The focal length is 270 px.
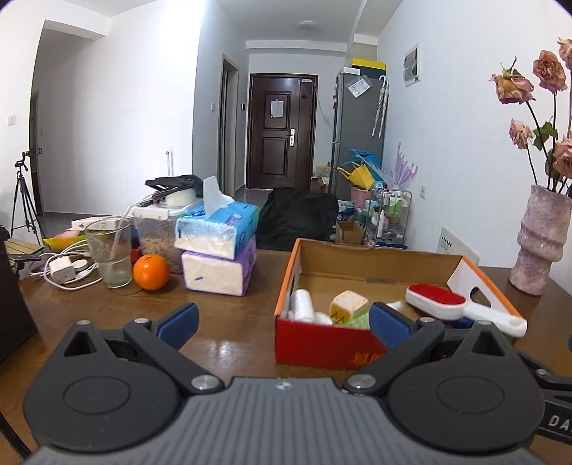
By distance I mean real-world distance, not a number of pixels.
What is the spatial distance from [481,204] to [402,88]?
1.583 metres

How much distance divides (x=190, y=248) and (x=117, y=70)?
10.126ft

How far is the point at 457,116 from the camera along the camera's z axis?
116.2 cm

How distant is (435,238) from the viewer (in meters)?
1.463

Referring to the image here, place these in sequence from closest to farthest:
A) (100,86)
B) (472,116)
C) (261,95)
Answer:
1. (472,116)
2. (100,86)
3. (261,95)

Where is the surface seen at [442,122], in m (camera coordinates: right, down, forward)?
(0.987, -0.727, 1.353)

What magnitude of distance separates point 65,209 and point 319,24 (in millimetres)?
4343

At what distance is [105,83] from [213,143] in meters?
1.590

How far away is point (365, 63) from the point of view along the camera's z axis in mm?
2487

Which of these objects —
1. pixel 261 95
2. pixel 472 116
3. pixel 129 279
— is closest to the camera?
pixel 129 279

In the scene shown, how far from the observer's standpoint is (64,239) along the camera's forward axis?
45.7 cm

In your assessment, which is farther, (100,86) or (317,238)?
(100,86)

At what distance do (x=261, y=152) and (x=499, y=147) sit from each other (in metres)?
4.054

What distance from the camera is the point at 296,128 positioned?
14.058 feet

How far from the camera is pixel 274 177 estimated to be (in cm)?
463.4

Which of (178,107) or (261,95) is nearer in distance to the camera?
(178,107)

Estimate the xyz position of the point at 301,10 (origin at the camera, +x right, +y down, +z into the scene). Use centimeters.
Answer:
(20.2, -283.6, 242.7)

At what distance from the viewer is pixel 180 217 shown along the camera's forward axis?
0.383 m

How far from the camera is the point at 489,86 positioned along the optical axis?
2.645 feet

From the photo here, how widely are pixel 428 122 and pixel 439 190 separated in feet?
1.724

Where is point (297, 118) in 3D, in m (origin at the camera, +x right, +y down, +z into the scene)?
(0.209, -2.040, 4.225)

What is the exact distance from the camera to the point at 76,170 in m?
2.580

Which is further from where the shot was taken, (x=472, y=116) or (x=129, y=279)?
(x=472, y=116)
